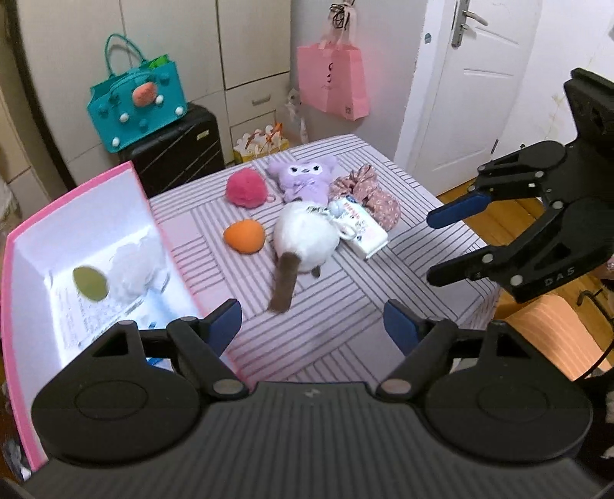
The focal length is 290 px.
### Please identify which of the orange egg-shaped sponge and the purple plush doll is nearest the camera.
orange egg-shaped sponge

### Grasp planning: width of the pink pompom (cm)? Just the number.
5.9

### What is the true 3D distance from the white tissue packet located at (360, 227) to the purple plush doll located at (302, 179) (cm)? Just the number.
10.8

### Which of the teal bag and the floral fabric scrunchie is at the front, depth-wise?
floral fabric scrunchie

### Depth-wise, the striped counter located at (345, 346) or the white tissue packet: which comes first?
striped counter

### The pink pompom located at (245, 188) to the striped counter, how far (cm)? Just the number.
23.6

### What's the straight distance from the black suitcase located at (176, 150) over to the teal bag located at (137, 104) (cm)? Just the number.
21.4

